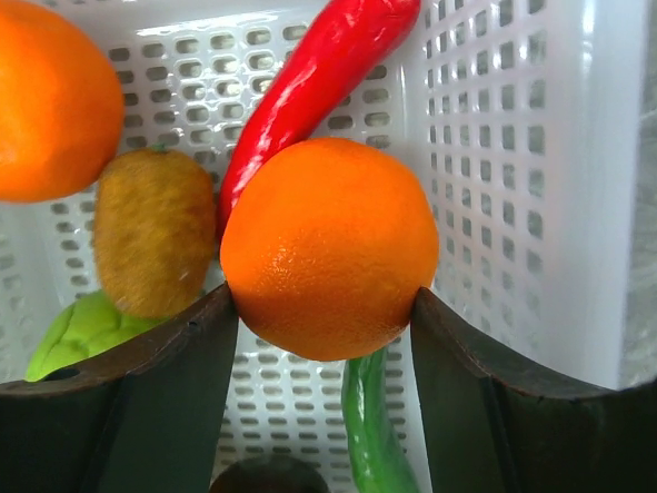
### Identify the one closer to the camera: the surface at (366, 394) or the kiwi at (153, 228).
The kiwi at (153, 228)

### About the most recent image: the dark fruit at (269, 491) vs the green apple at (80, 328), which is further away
The dark fruit

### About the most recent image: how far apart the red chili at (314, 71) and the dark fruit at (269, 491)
About 18.3 centimetres

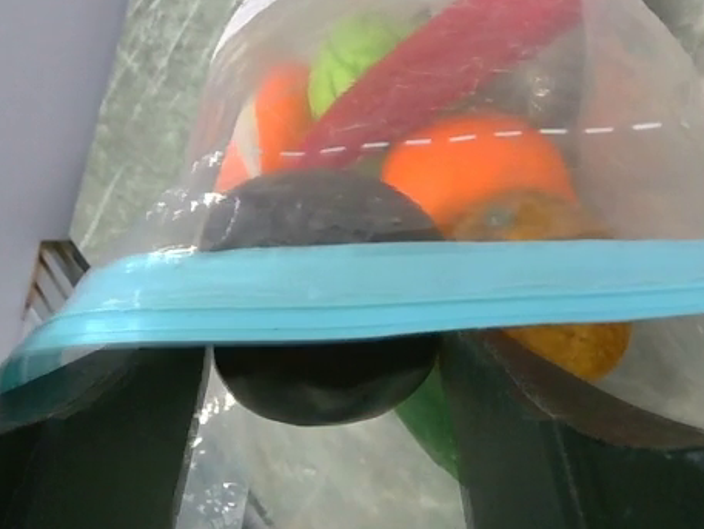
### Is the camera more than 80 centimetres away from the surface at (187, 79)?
No

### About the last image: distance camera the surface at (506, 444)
About 9.3 centimetres

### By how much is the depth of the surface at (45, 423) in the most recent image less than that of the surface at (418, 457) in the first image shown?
15.8 centimetres

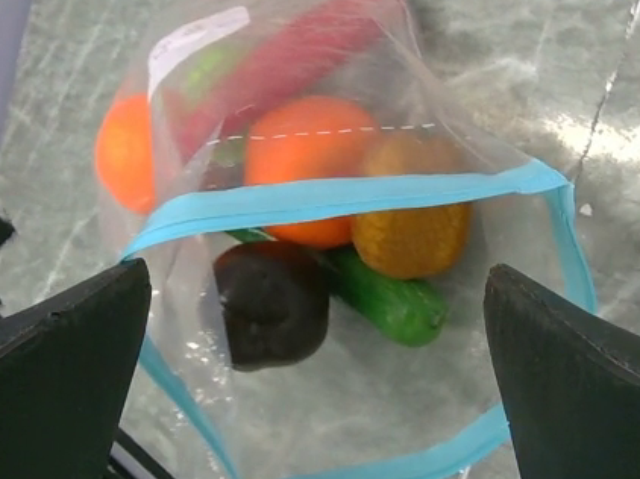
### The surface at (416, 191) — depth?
About 15.1 centimetres

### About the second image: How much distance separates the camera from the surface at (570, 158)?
About 20.2 centimetres

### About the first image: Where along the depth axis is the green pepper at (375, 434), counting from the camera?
About 20.0 centimetres

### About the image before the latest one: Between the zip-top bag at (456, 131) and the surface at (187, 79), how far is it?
About 28.8 centimetres

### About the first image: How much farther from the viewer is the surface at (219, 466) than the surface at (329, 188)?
About 12.3 centimetres

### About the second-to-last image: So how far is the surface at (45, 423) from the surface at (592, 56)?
About 20.3 centimetres

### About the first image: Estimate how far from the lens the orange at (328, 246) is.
About 12.4 centimetres

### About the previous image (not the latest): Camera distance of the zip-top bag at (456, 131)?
About 19.7 centimetres

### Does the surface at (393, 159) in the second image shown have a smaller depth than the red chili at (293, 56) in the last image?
Yes

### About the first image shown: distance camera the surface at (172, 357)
About 9.2 centimetres

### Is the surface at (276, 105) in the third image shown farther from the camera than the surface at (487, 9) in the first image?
Yes

